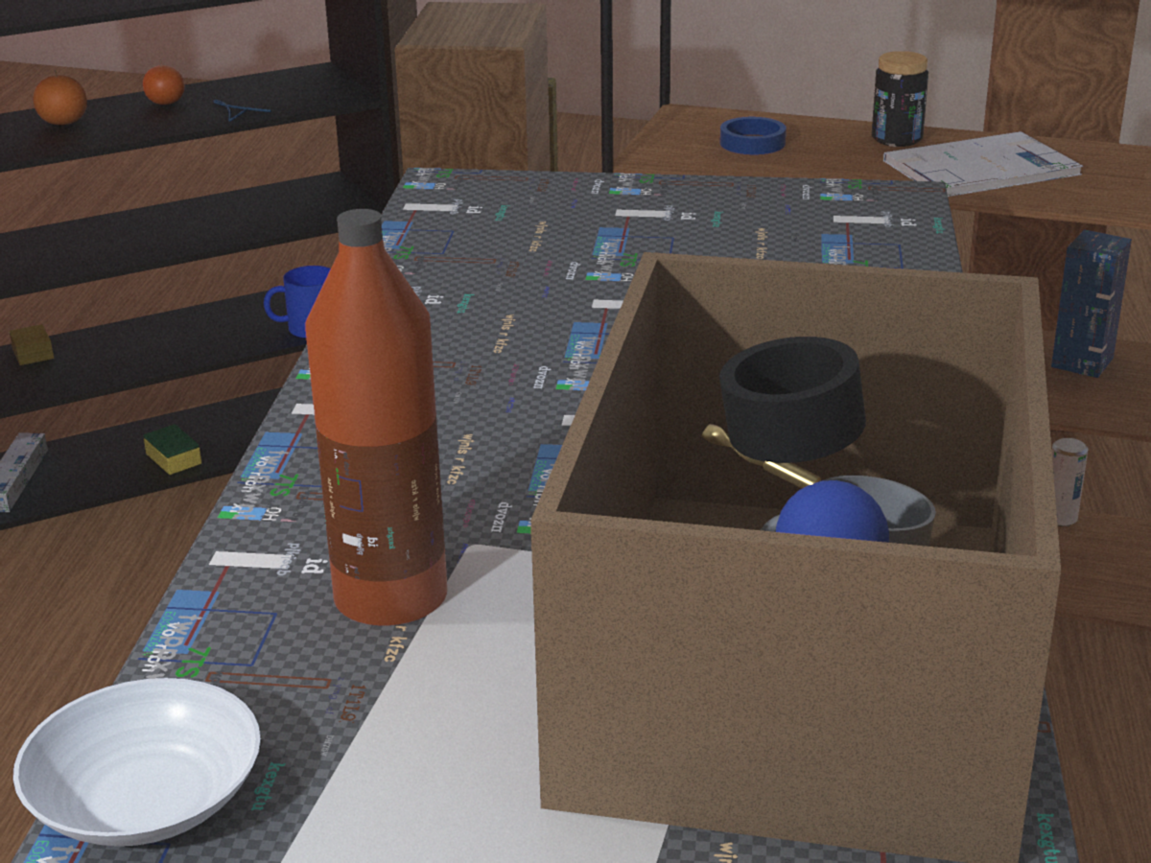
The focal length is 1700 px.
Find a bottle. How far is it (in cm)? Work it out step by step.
Pixel: (377, 432)
Edges: (316, 421), (436, 413)
Apparent size = sqrt((436 - 316)^2 + (421 - 413)^2) = 120 px
Real size: about 8.5 cm
Depth = focal length * real size / apparent size = 1700 * 8.5 / 120 = 120.4 cm
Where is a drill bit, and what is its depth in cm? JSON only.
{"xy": [775, 468], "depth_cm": 119.7}
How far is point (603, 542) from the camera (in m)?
0.991
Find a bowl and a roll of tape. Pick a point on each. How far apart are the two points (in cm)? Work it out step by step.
Bowl: at (137, 760), depth: about 114.4 cm
Roll of tape: at (796, 414), depth: about 114.7 cm
Offset in the image plane: about 50.0 cm
Depth offset = 114.7 - 114.4 = 0.3 cm
Total distance = sqrt(offset in the image plane^2 + depth offset^2) = sqrt(50.0^2 + 0.3^2) = 50.0 cm
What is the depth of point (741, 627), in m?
1.001
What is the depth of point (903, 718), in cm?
101.0
